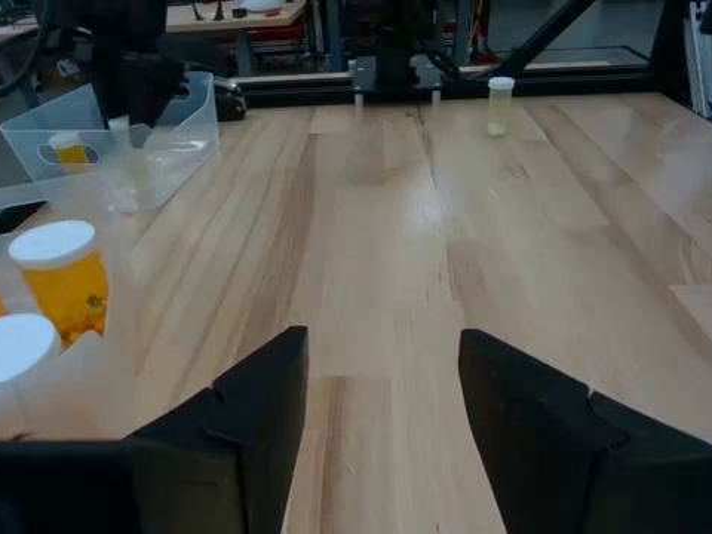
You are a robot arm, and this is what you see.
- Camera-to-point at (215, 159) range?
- ~545mm
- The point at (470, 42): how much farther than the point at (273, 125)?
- ~2905mm
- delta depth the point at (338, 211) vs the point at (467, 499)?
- ~213mm
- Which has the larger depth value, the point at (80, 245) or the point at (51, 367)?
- the point at (80, 245)
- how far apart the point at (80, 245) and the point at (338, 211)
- ~216mm
